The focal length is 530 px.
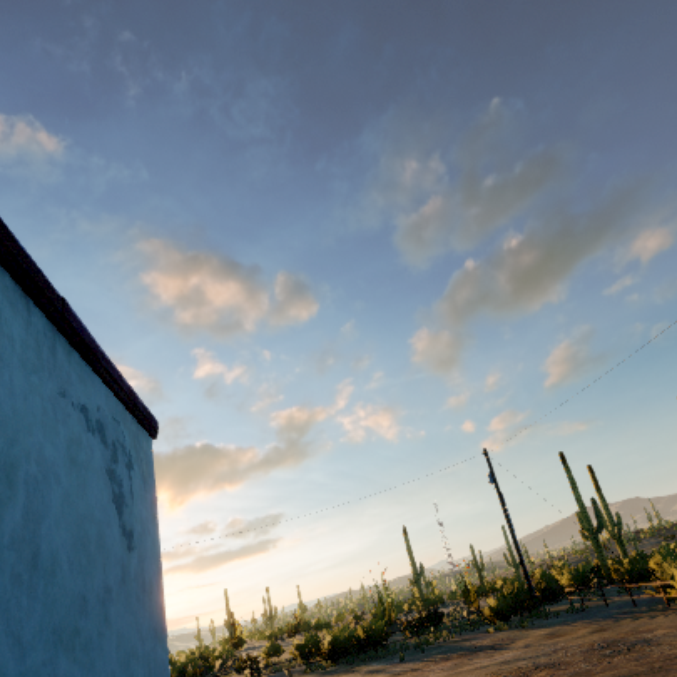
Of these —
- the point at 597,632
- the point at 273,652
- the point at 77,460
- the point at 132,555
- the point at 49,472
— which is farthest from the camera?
the point at 273,652

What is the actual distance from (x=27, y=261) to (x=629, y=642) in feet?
47.5

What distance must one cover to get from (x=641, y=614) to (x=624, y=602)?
5.05 meters

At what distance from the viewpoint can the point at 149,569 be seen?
20.2 feet

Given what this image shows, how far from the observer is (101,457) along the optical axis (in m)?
5.35

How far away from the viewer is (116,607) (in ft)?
16.0

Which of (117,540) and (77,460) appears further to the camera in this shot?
(117,540)

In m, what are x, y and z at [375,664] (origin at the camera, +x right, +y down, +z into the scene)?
(1.55, 13.41, 20.53)

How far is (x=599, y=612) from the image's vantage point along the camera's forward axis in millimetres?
20293

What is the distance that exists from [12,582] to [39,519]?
57cm

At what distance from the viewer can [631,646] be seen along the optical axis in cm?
1142

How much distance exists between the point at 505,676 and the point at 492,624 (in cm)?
1523

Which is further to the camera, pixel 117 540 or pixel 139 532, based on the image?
pixel 139 532

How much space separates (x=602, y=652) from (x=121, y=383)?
38.6 feet

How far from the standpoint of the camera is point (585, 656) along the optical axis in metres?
11.1

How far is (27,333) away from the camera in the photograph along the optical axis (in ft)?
14.2

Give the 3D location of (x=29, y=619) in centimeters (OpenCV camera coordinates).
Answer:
(-196, 182, 340)

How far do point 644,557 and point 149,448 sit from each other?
4879 centimetres

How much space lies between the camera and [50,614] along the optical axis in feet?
12.1

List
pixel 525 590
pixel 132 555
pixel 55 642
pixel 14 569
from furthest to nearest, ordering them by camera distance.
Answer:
pixel 525 590, pixel 132 555, pixel 55 642, pixel 14 569

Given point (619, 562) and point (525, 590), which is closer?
point (525, 590)

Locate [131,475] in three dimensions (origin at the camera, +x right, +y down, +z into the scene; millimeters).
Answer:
(-2354, 1628, 6205)

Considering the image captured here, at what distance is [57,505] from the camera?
4166 mm
